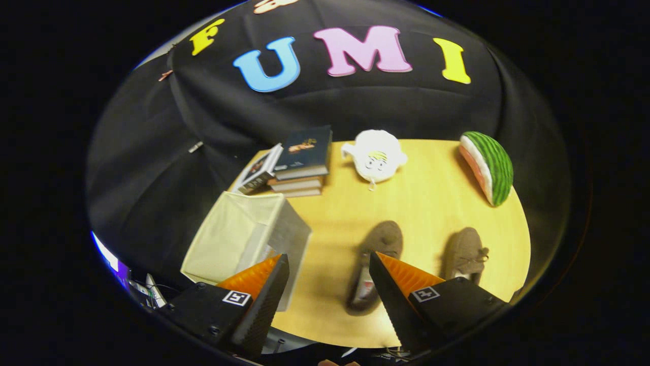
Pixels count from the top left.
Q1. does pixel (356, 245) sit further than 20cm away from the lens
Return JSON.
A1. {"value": true}

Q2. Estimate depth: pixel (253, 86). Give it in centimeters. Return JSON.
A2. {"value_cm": 60.9}

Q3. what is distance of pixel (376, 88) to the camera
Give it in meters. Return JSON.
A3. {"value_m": 0.565}

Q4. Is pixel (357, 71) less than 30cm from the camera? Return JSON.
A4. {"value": false}

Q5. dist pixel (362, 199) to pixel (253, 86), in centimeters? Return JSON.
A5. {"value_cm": 78.8}

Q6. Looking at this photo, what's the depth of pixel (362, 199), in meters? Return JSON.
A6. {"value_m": 0.465}

